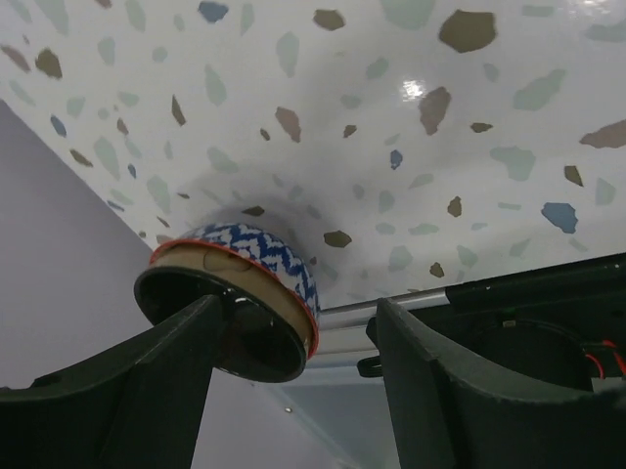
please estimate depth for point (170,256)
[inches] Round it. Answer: 8
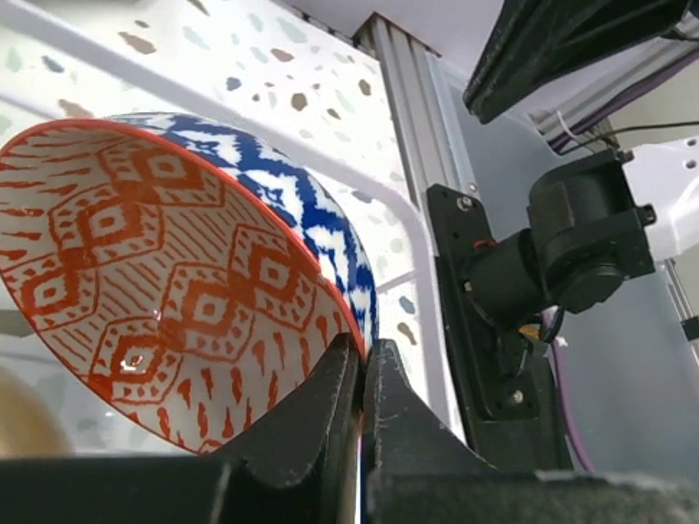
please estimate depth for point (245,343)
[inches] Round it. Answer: 7
